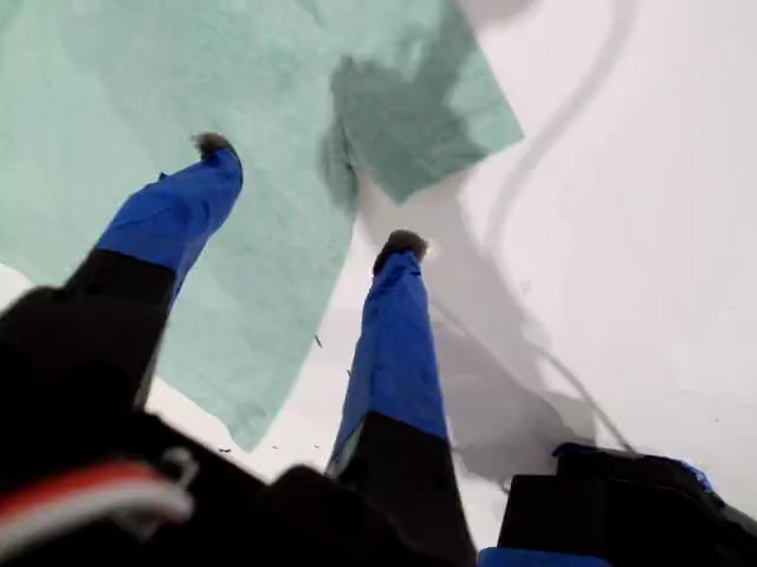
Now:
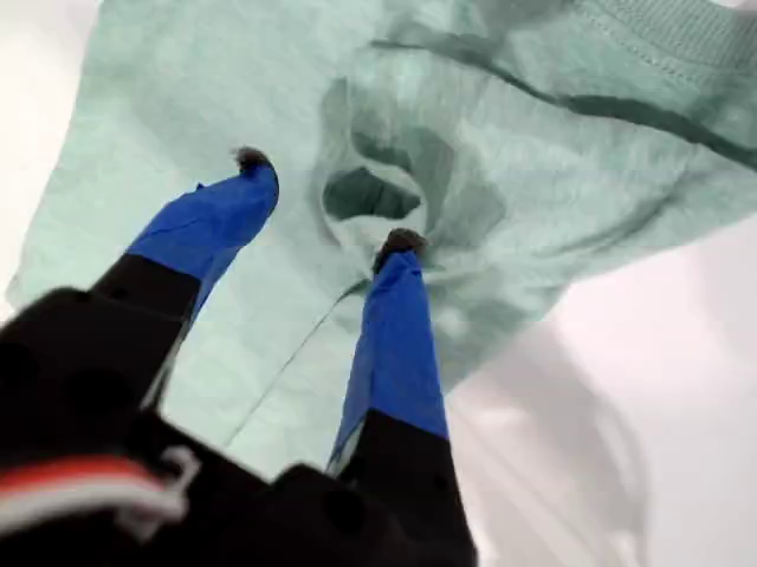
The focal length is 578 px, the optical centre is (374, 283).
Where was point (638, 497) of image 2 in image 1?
[463, 231]
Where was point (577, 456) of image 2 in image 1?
[412, 213]
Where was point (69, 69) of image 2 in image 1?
out of view
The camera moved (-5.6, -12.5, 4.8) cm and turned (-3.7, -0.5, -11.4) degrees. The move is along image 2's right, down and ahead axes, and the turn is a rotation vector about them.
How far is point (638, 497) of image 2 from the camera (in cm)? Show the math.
In image 1: (463, 231)
Lens distortion: small
Without the rotation = (463, 231) rotated by (3.7, 0.5, 11.4) degrees = (481, 213)
Disparity in y = 213 - 497 = -284 px
Pixels from centre = 213 - 283 = -70 px
Depth = (focal length * move down - pixels from centre * move ahead) / disparity = (578 * (-12.5) - (-70) * 4.8) / (-284) = (-7225 - (-336)) / (-284) = -6889 / (-284) = 24.3 cm
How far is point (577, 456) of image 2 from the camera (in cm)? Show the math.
In image 1: (412, 213)
Lens distortion: small
Without the rotation = (412, 213) rotated by (3.7, 0.5, 11.4) degrees = (434, 184)
Disparity in y = 184 - 456 = -272 px
Pixels from centre = 184 - 283 = -99 px
Depth = (focal length * move down - pixels from centre * move ahead) / disparity = (578 * (-12.5) - (-99) * 4.8) / (-272) = (-7225 - (-475.2)) / (-272) = -6749.8 / (-272) = 24.8 cm
